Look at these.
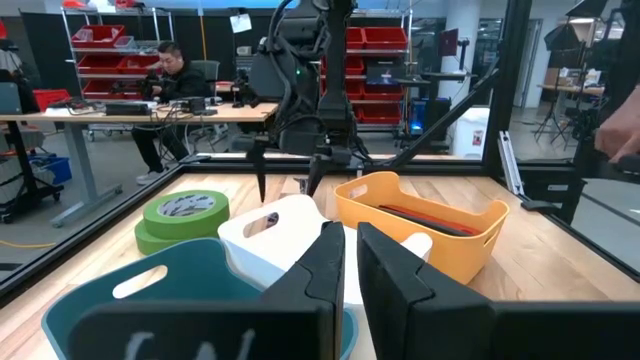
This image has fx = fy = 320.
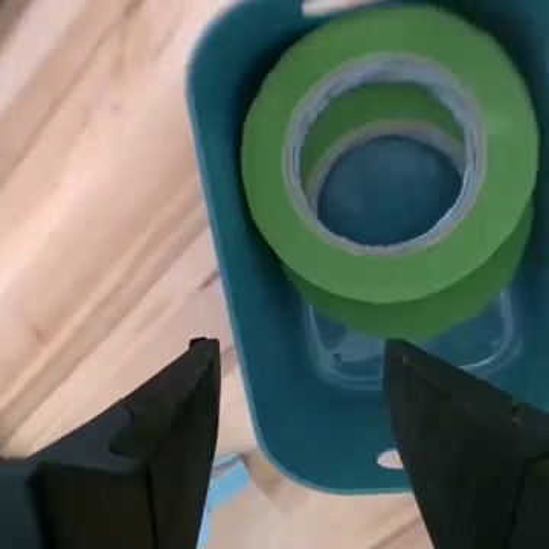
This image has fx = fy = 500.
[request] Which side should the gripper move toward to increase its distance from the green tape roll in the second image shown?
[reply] Left
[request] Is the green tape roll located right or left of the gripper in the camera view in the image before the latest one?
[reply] Left
